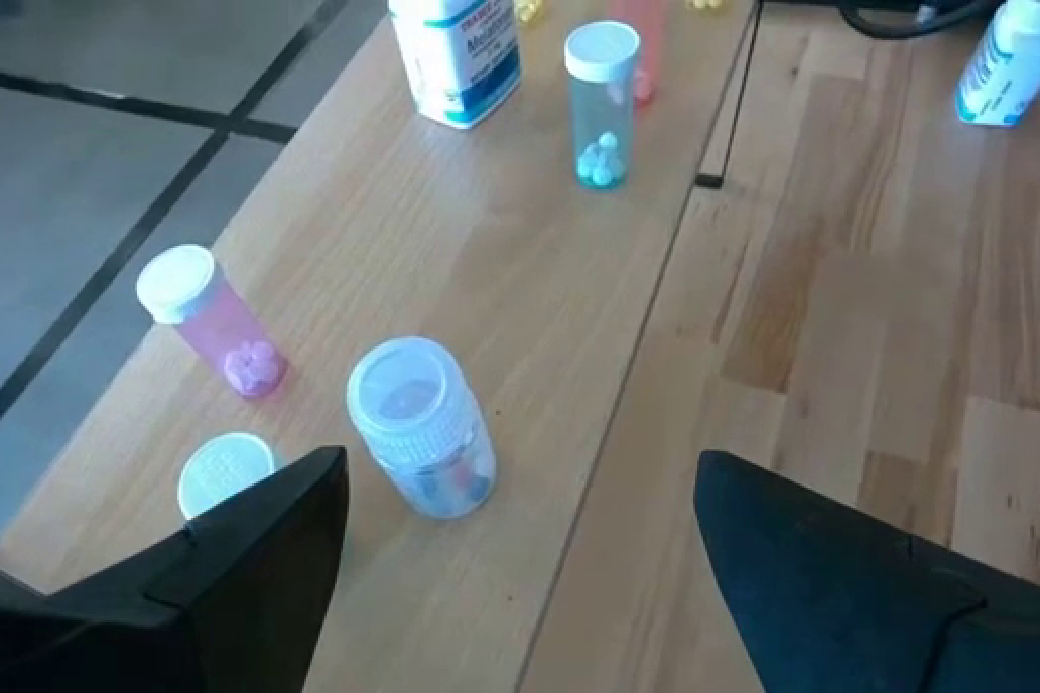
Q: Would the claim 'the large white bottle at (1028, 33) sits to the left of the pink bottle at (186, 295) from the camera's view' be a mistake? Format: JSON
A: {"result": "yes"}
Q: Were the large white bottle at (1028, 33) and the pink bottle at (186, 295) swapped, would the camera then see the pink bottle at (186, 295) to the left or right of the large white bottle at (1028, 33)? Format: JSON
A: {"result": "right"}
